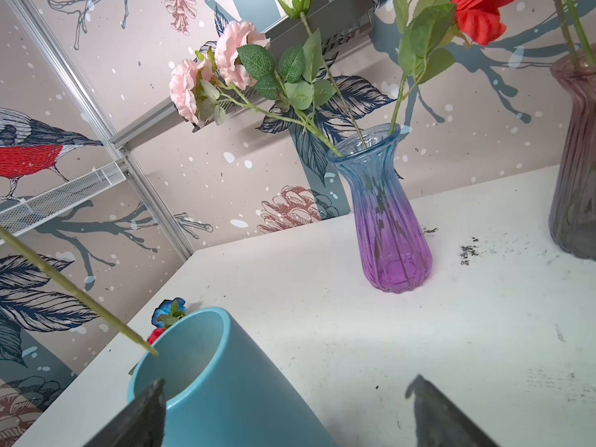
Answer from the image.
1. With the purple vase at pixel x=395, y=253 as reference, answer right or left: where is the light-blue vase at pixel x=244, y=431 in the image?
Left.
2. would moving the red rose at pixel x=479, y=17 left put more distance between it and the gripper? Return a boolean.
False
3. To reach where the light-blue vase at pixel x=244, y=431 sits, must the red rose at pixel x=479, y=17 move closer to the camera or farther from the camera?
Closer.
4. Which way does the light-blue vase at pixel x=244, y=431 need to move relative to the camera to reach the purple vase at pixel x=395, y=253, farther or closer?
Farther.
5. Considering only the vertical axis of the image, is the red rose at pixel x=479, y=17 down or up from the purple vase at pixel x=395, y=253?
Up.
